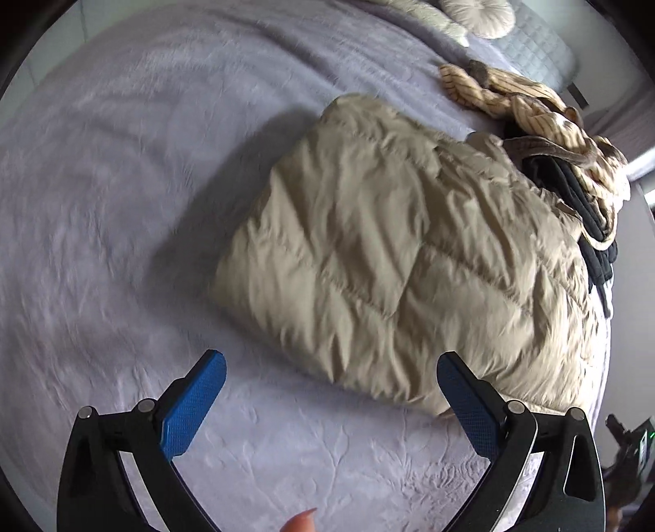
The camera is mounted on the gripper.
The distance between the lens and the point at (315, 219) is 6 inches.
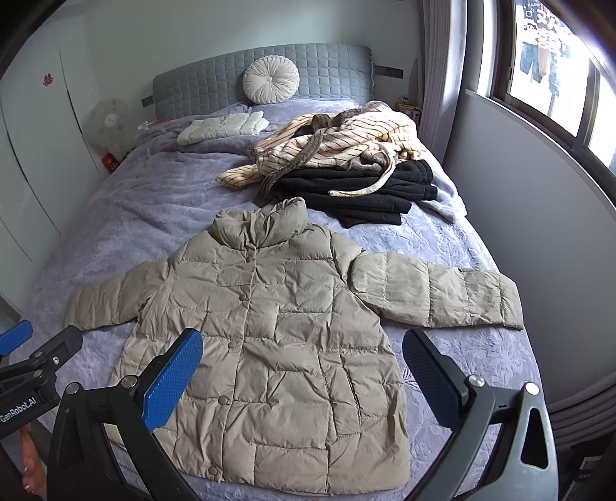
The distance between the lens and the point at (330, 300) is 17 inches.
